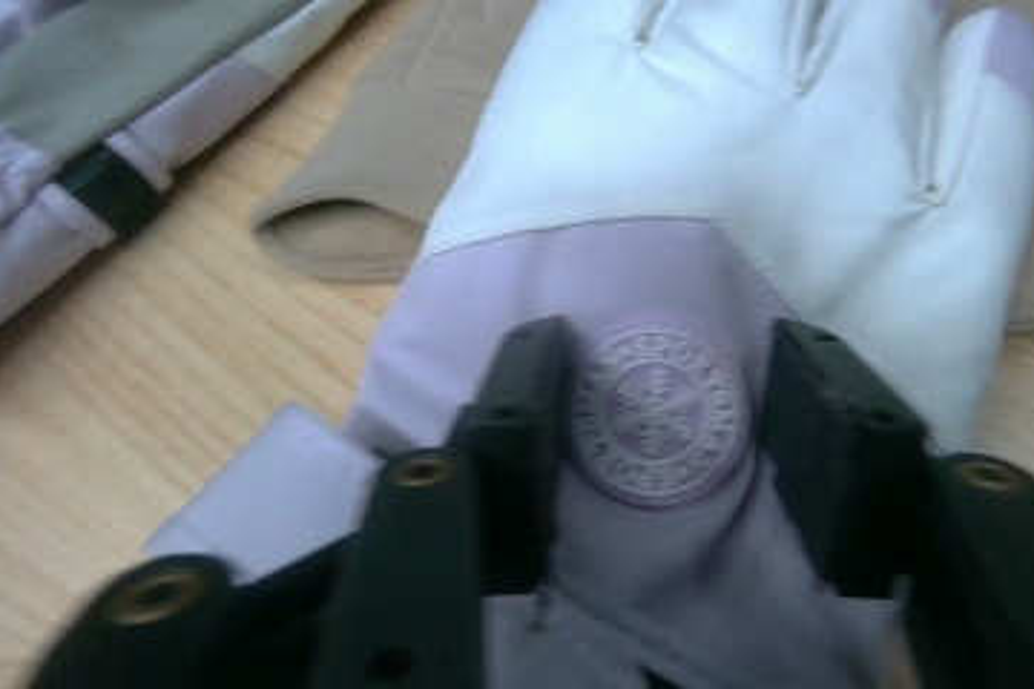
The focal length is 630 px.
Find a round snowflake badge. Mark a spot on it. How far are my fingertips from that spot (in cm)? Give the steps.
Where the fingertips would meet: pixel (654, 380), depth ~ 11.2 cm
Round snowflake badge: pixel (659, 397), depth ~ 9.0 cm
Forward = object depth - fingertip depth = 9.0 - 11.2 = -2.2 cm
Right of the fingertips ~ -0.1 cm
Down from the fingertips ~ 0.1 cm
Straight-line distance = sqrt(forward**2 + right**2 + down**2) = sqrt((-2.2)**2 + (-0.1)**2 + 0.1**2) = 2.2 cm
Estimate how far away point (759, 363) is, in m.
0.094
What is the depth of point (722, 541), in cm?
8.9
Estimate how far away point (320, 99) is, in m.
0.189
